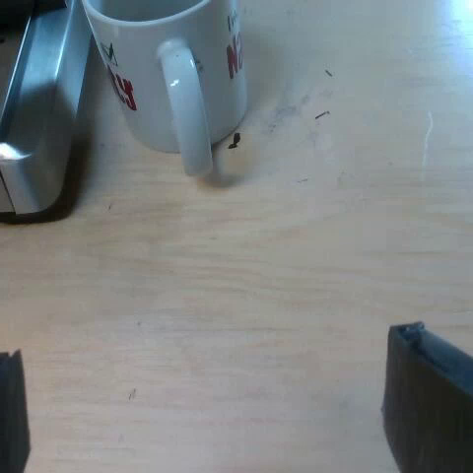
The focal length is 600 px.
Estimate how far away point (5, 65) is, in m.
0.357
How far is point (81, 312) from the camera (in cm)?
32.3
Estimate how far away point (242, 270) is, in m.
0.321
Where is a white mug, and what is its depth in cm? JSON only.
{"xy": [171, 53], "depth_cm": 30.1}
